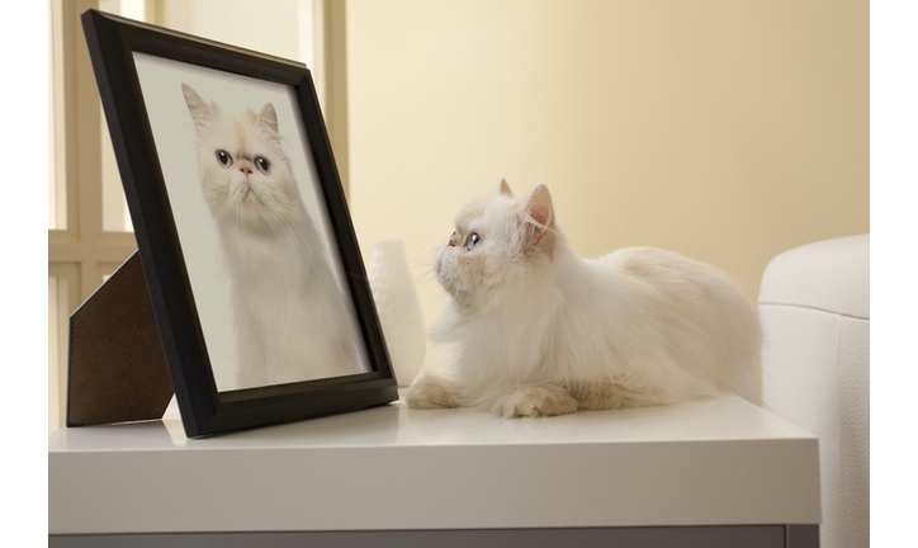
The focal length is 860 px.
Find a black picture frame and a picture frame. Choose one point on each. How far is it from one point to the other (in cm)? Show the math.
Black picture frame: at (169, 246), depth ≈ 71.1 cm
Picture frame: at (211, 239), depth ≈ 75.8 cm
Offset in the image plane ≈ 2.2 cm
Depth offset = 75.8 − 71.1 = 4.7 cm
Total distance = √(offset in the image plane² + depth offset²) = √(2.2² + 4.7²) = 5.2 cm
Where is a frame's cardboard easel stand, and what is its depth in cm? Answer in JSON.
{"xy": [117, 354], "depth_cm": 79.2}
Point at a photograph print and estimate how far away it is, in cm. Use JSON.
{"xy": [250, 227], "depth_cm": 80.1}
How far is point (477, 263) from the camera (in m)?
0.811
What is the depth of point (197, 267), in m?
0.736
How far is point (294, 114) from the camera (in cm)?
89.5
